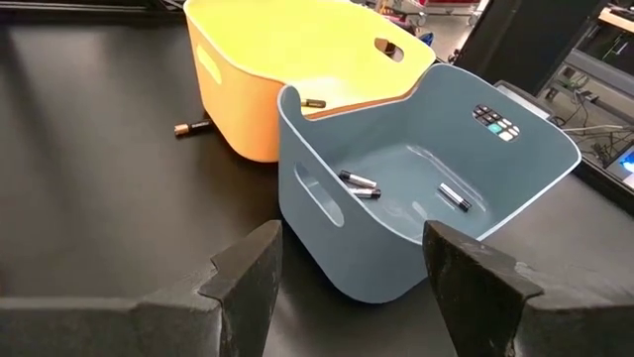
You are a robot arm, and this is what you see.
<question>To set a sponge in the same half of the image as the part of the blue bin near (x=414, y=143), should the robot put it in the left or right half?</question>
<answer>right</answer>
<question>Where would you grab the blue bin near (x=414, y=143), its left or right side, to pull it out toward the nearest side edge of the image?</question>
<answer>right</answer>
